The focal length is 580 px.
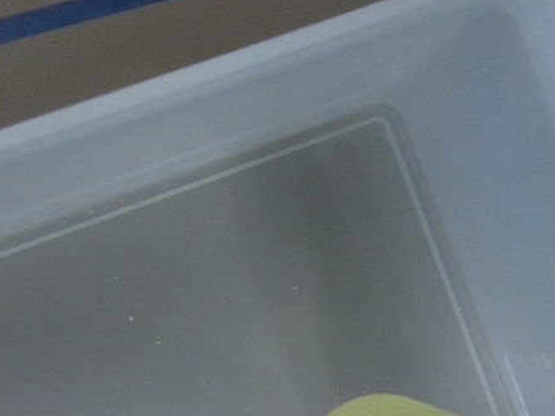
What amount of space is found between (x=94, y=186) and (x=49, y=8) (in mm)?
74

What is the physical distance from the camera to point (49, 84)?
0.757 ft

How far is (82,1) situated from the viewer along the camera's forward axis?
0.770ft

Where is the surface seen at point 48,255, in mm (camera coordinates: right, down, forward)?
(-90, 19, 225)

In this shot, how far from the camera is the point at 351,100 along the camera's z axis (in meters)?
0.244

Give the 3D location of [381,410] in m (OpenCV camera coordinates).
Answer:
(0.039, 0.076, 0.215)

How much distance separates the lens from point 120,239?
23.0 cm

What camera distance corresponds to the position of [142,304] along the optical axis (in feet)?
0.751

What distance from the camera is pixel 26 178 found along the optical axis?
0.189m

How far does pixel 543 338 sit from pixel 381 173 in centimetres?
8.8

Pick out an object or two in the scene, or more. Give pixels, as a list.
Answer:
- box (240, 90)

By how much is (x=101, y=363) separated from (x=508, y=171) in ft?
0.545

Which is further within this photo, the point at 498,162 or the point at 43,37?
the point at 43,37

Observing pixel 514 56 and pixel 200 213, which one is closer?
pixel 514 56

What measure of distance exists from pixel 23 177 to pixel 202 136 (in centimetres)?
7.0

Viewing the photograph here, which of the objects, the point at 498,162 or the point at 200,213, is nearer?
the point at 498,162

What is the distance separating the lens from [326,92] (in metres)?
0.225

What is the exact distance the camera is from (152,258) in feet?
0.757
